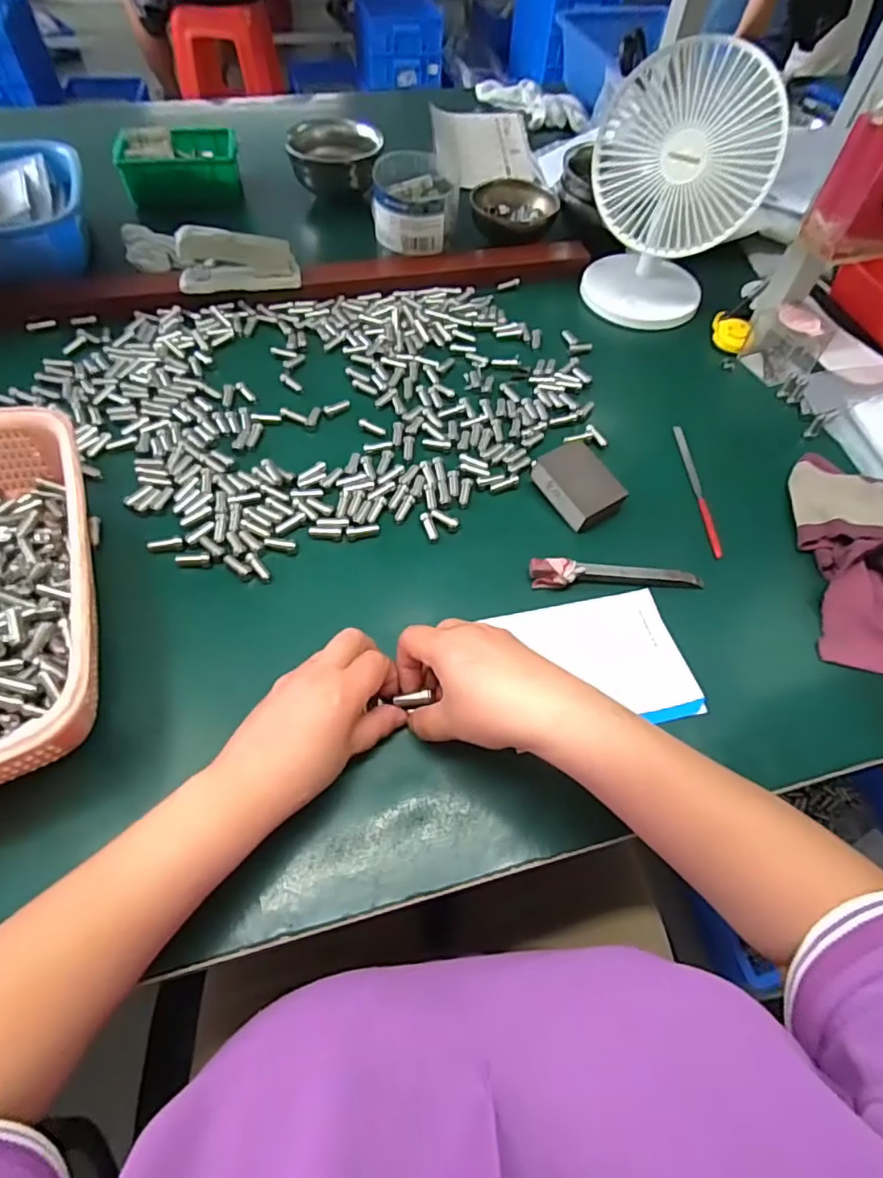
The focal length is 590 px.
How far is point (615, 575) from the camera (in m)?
0.46
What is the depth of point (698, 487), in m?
0.54
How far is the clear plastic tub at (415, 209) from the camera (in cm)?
71.3
